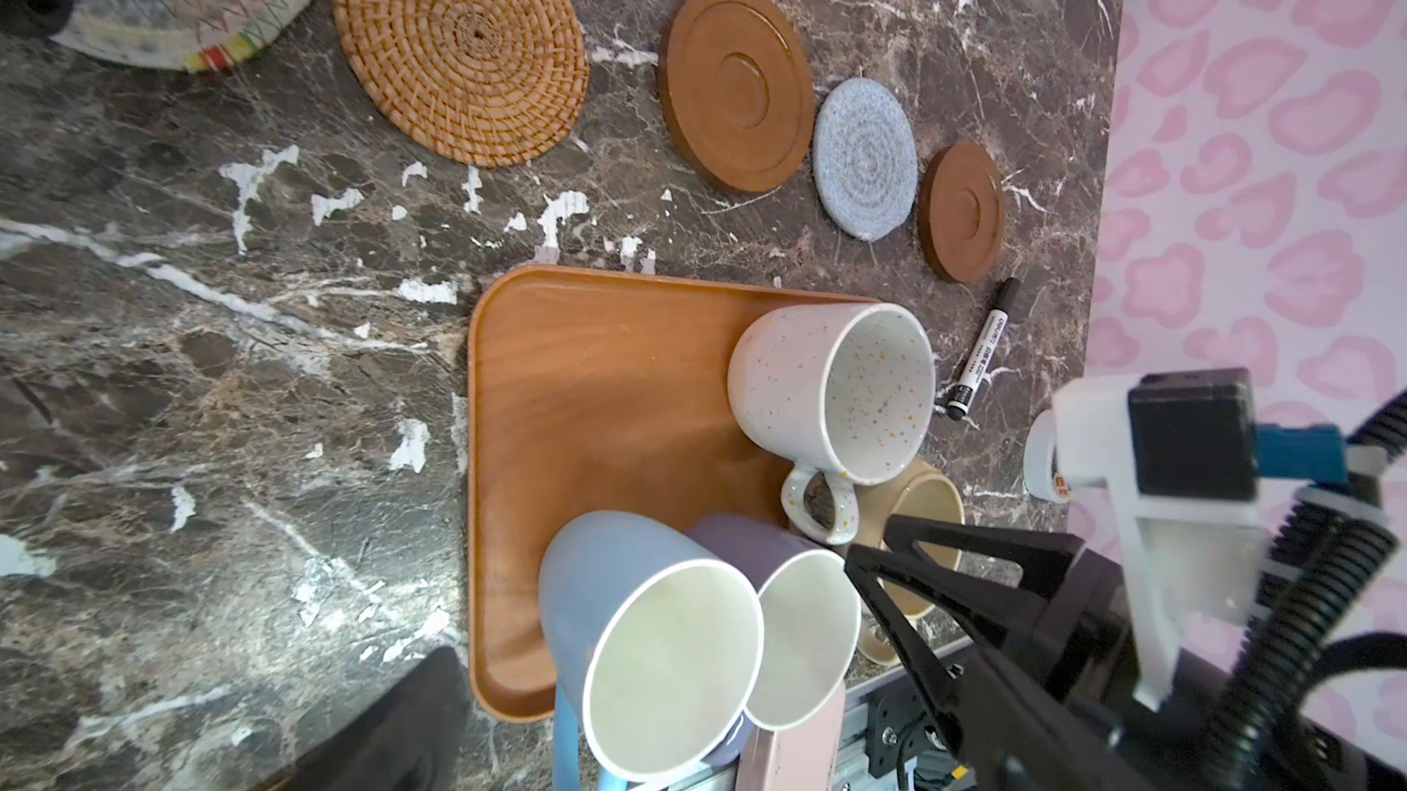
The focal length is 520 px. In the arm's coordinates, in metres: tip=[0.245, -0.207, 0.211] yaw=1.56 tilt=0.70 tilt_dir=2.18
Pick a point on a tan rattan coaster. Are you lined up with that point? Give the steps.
Tan rattan coaster: pixel (461, 32)
Going straight down, the gripper lands at: (486, 459)
Error right in the picture ≈ -0.004 m
Error up in the picture ≈ 0.184 m
Picture right, in the arm's axes = (cos(yaw), sin(yaw)) = (cos(1.56), sin(1.56)) = (0.011, 1.000)
Picture up, in the arm's axes = (-sin(yaw), cos(yaw)) = (-1.000, 0.011)
Move = error right * picture right + error up * picture up = -0.004 * (0.011, 1.000) + 0.184 * (-1.000, 0.011) = (-0.184, -0.002) m
Target = tip + move = (0.245, -0.207) + (-0.184, -0.002) = (0.061, -0.209) m
Distance to move = sqrt((-0.184)^2 + (-0.002)^2) = 0.184 m
Lined up (within 0.02 m)? 0.184 >= 0.02, so no
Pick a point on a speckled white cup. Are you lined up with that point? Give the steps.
Speckled white cup: pixel (860, 407)
Going straight down, the gripper lands at: (486, 459)
Error right in the picture ≈ 0.212 m
Error up in the picture ≈ 0.013 m
Picture right, in the arm's axes = (cos(yaw), sin(yaw)) = (cos(1.56), sin(1.56)) = (0.011, 1.000)
Picture up, in the arm's axes = (-sin(yaw), cos(yaw)) = (-1.000, 0.011)
Move = error right * picture right + error up * picture up = 0.212 * (0.011, 1.000) + 0.013 * (-1.000, 0.011) = (-0.011, 0.212) m
Target = tip + move = (0.245, -0.207) + (-0.011, 0.212) = (0.234, 0.005) m
Distance to move = sqrt((-0.011)^2 + 0.212^2) = 0.212 m
Lined up (within 0.02 m)? 0.212 >= 0.02, so no
